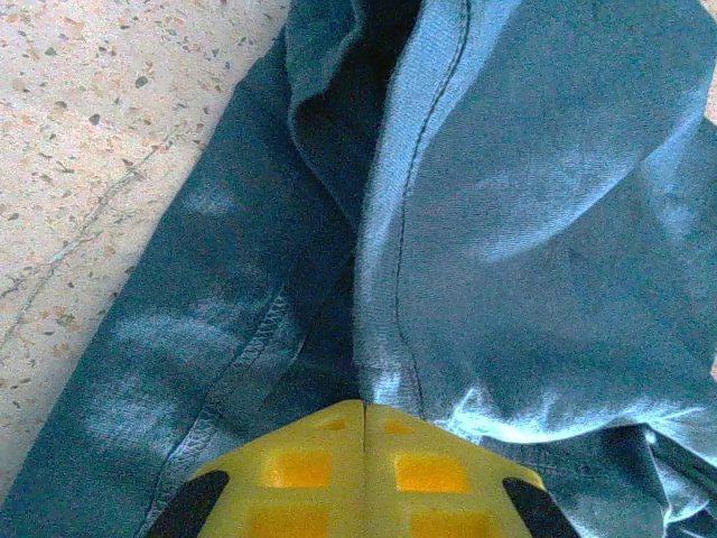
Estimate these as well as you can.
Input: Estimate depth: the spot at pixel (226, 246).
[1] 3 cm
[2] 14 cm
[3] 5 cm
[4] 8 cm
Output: [2]
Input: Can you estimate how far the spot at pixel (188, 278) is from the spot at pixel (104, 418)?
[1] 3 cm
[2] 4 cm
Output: [2]
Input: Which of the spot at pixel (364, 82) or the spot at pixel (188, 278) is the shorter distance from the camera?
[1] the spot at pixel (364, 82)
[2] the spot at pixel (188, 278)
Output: [2]
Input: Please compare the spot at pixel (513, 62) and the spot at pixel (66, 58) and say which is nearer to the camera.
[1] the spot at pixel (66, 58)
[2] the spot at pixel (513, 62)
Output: [1]
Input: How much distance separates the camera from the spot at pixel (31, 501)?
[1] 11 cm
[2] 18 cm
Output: [1]
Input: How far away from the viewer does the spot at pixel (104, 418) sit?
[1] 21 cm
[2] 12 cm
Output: [2]
